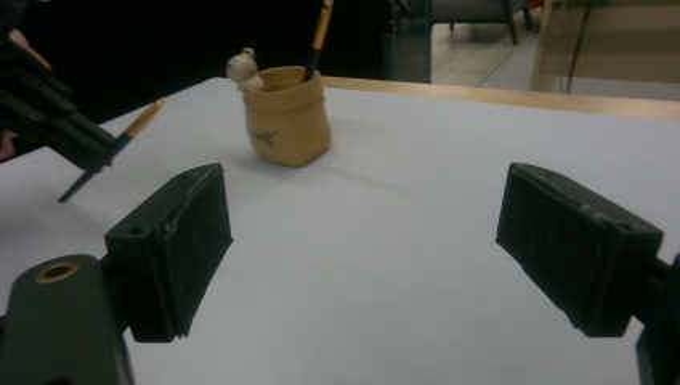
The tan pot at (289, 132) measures 0.073 metres across.
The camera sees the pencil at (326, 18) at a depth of 0.274 metres.
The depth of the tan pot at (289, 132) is 0.318 metres.
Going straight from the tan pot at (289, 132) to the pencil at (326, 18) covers 0.100 metres.
